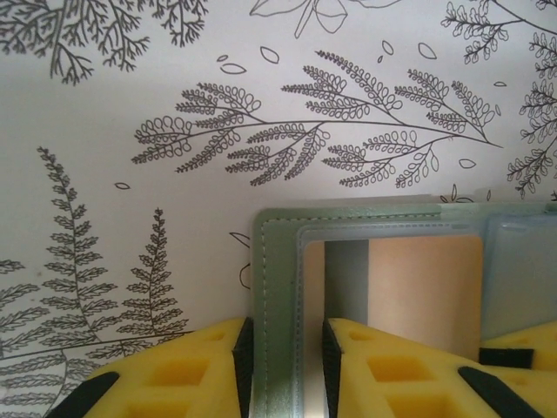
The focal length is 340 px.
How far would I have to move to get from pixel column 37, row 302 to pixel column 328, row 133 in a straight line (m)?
approximately 0.084 m
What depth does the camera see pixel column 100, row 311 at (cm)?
approximately 8.3 cm
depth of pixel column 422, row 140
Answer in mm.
approximately 102 mm
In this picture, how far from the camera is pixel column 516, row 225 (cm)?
approximately 10.9 cm
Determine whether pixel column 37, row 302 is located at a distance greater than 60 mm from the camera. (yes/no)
yes
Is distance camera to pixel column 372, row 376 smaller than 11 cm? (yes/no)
yes
